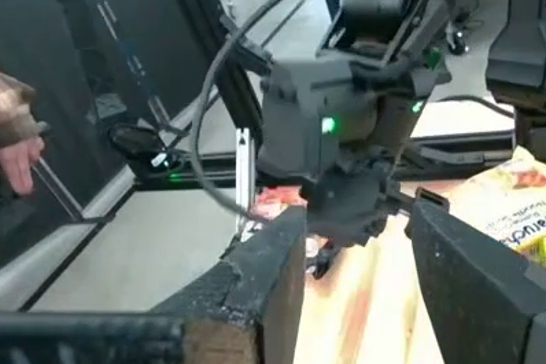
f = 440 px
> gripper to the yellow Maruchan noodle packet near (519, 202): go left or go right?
Right.
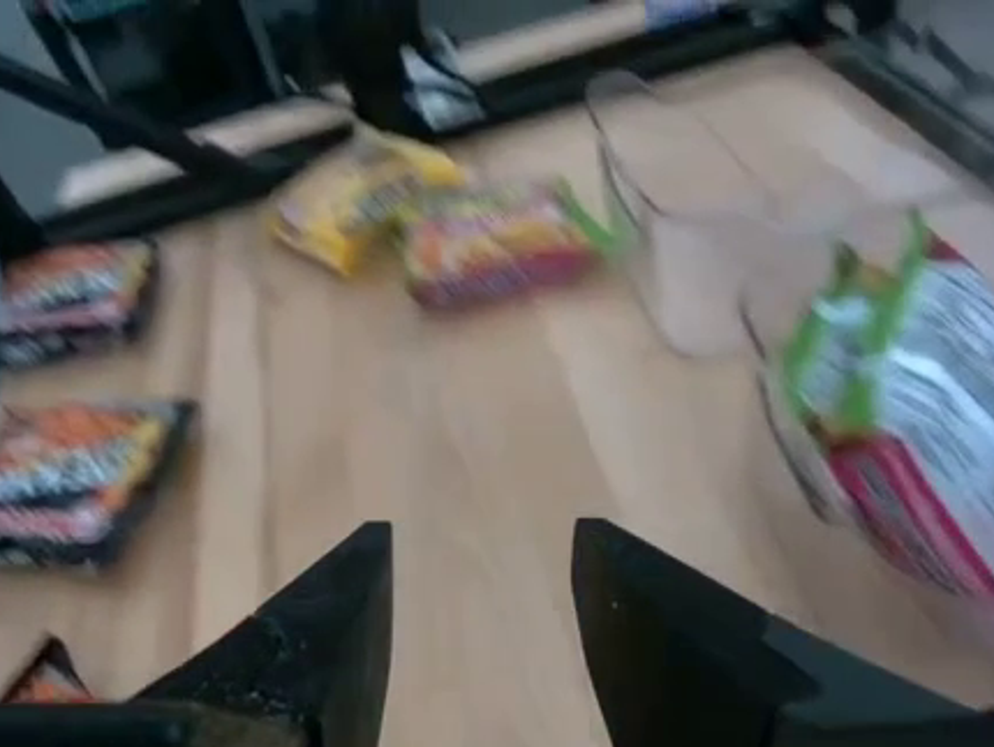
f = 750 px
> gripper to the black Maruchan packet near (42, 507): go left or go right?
Left.
